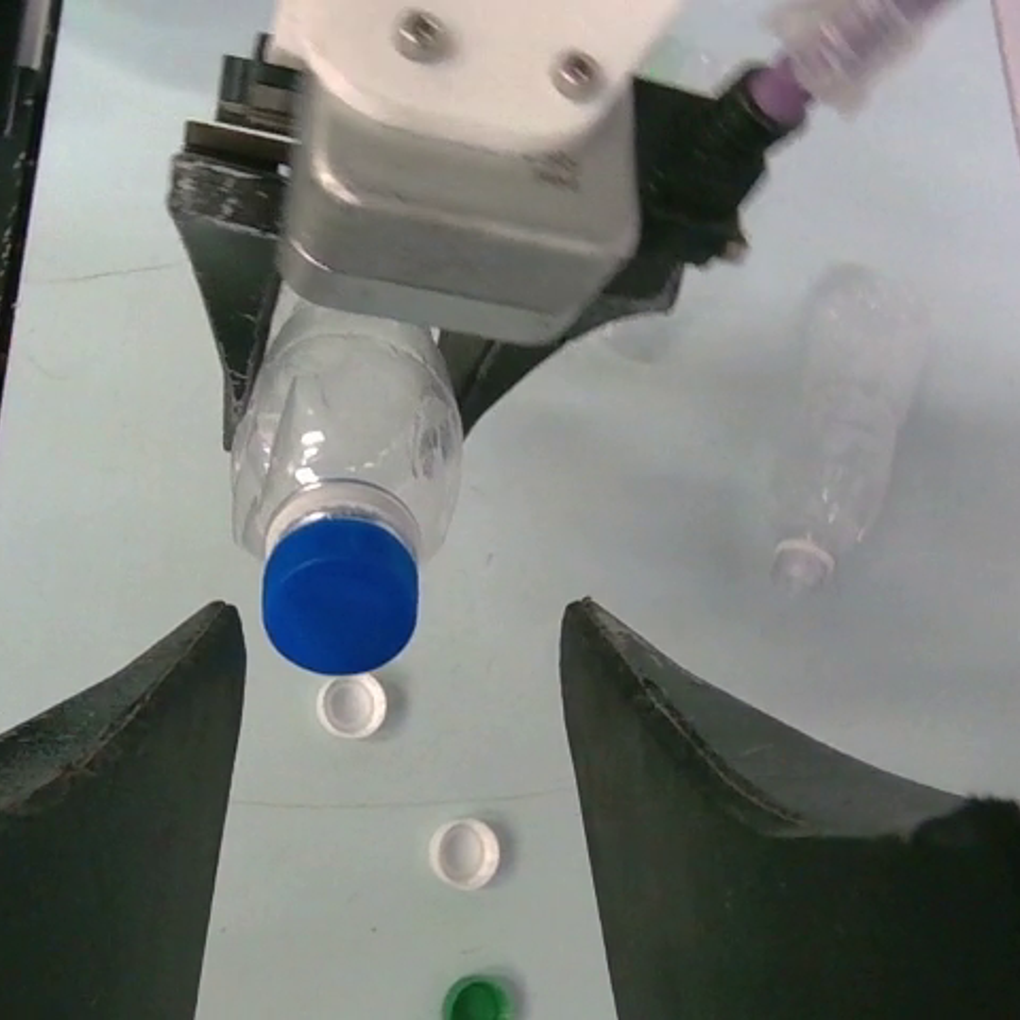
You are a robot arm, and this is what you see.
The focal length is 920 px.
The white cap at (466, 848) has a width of 32 mm.
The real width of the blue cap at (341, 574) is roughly 28 mm.
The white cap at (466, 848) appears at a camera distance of 428 mm.
